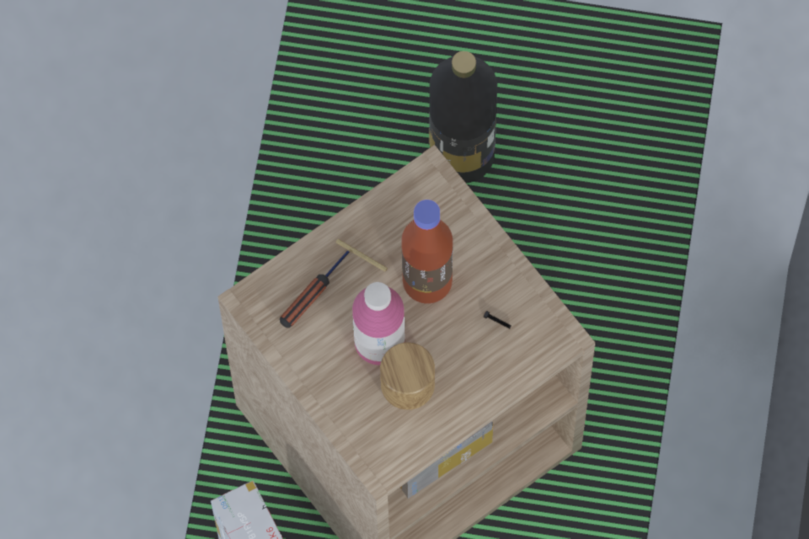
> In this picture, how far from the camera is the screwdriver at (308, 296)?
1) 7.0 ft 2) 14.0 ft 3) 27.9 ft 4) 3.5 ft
2)
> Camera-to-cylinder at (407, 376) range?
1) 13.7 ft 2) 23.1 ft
1)
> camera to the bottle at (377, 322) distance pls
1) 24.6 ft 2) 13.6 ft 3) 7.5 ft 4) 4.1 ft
2)
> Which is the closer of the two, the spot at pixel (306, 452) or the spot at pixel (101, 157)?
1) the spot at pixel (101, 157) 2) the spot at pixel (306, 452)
2)
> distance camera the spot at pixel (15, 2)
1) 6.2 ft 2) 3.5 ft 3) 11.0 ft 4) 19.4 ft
4)
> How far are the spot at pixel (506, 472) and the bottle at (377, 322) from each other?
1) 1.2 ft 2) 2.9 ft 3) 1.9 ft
3)
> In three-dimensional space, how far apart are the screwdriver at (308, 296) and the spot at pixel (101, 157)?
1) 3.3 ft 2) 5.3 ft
2)
